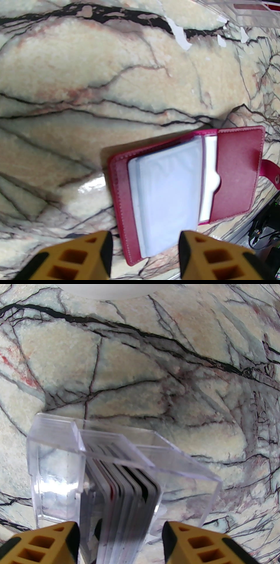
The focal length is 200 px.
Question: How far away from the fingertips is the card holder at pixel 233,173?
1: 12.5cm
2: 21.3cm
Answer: 1

